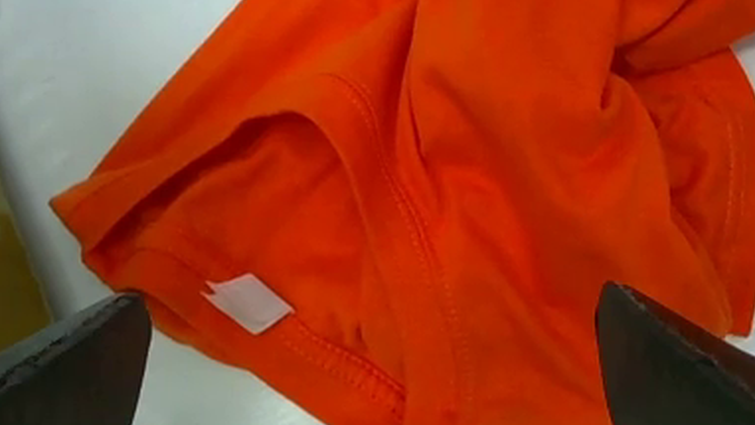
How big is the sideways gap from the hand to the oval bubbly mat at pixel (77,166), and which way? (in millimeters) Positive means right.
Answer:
no oval bubbly mat in view
How far must you still advance to be level with the small white tag? (in millimeters)
Answer:
88
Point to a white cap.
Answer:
not in frame
Give the pixel coordinates of the t-shirt.
Answer:
(552,24)
